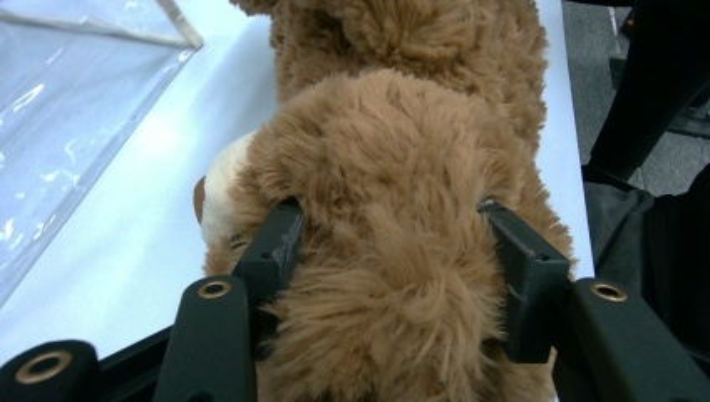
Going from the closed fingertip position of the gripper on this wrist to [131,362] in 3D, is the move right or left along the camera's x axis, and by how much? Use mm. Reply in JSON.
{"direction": "left", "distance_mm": 47}

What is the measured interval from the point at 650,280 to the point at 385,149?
0.951 feet

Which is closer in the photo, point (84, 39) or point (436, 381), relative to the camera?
point (436, 381)

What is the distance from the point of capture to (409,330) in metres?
0.069

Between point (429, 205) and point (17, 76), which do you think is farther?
point (17, 76)

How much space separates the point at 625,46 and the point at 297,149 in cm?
162.9

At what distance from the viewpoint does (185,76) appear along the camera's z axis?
27.7 cm

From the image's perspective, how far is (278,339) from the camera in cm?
6.9

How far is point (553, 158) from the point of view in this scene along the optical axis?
236mm

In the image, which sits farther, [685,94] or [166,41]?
[685,94]

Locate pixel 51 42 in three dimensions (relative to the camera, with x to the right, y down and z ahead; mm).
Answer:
(-251, -131, 298)

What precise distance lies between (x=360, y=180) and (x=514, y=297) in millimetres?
42

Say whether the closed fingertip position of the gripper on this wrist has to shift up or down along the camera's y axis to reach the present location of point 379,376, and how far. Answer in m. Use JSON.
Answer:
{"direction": "down", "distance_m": 0.026}

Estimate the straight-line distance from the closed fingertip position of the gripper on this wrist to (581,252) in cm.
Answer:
15.1

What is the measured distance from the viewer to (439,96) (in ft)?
0.325

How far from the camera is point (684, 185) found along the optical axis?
982 mm

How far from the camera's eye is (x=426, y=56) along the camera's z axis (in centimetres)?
13.3

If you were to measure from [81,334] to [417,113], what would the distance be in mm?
198

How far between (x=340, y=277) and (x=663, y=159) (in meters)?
1.305

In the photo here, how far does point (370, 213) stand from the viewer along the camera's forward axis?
0.082 meters

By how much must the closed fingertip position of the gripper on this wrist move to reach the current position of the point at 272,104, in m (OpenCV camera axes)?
(-0.069, -0.075, 0.148)

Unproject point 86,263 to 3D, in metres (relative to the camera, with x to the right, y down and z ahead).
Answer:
(-0.148, 0.035, 0.199)

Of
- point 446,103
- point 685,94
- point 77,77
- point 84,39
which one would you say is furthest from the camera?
point 685,94

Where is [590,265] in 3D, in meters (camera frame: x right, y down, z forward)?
(0.131, 0.036, 0.199)

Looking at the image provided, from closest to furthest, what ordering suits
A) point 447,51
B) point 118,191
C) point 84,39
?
1. point 447,51
2. point 118,191
3. point 84,39

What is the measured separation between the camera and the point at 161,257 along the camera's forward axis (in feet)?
0.661
